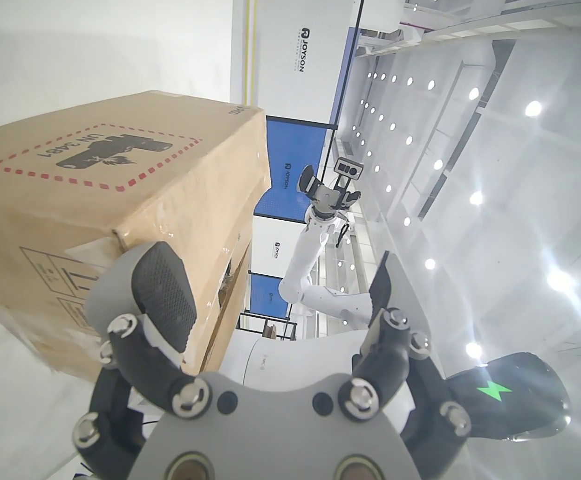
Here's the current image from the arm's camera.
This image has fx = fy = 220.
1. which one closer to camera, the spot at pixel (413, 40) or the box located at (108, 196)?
the box located at (108, 196)
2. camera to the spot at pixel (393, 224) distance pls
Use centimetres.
about 603.5 centimetres
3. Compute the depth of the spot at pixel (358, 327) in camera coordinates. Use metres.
about 0.705 metres
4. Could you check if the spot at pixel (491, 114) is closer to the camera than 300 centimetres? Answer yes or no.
no
